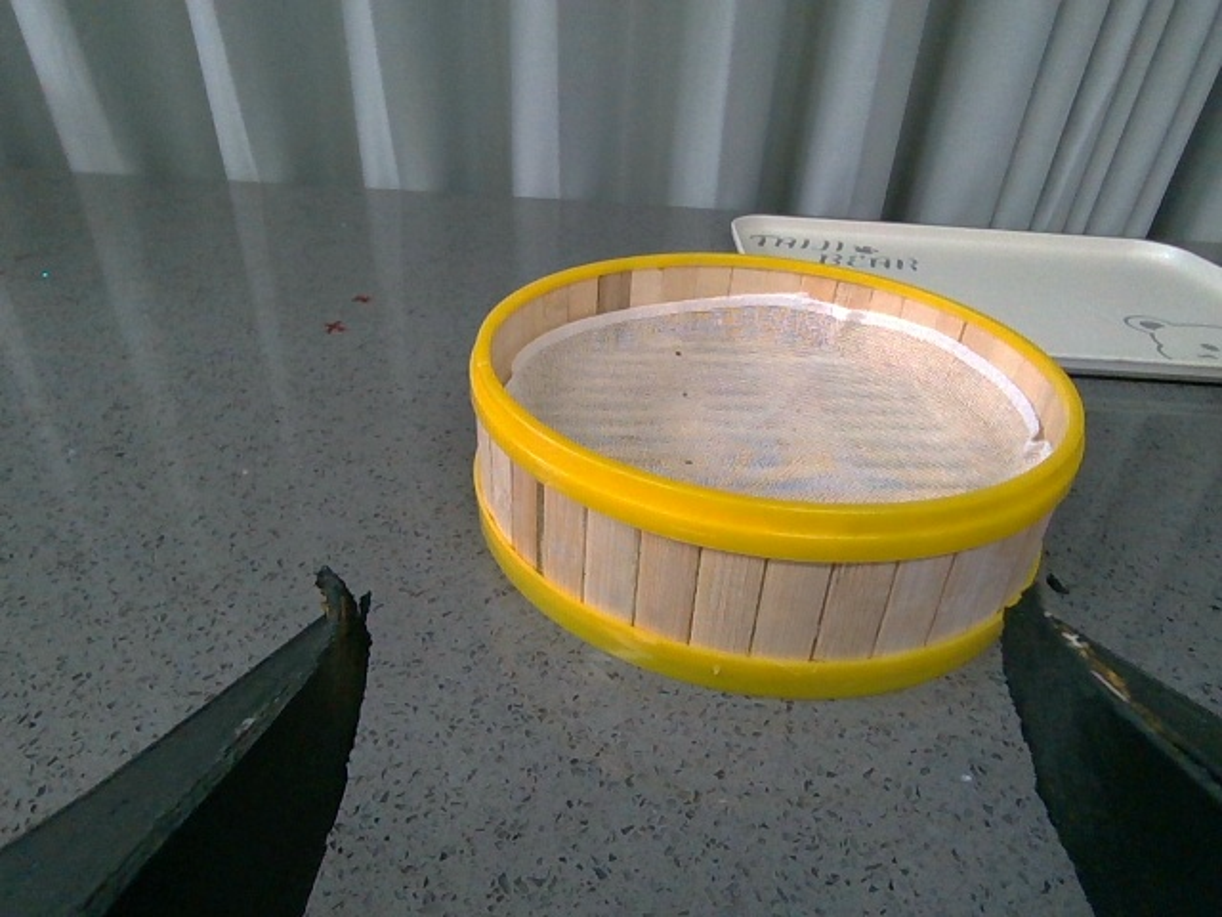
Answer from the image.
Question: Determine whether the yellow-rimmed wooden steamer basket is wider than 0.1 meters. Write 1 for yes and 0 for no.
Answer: 1

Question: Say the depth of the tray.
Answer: around 0.547 meters

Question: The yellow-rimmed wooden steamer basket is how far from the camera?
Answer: around 0.210 meters

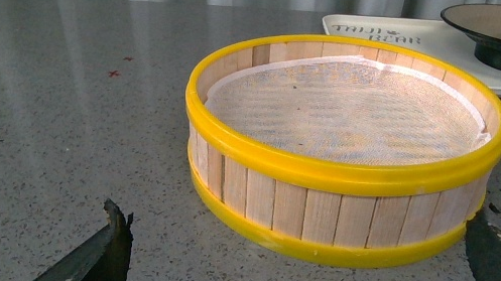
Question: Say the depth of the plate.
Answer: around 0.546 meters

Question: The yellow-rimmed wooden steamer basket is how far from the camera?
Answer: around 0.212 meters

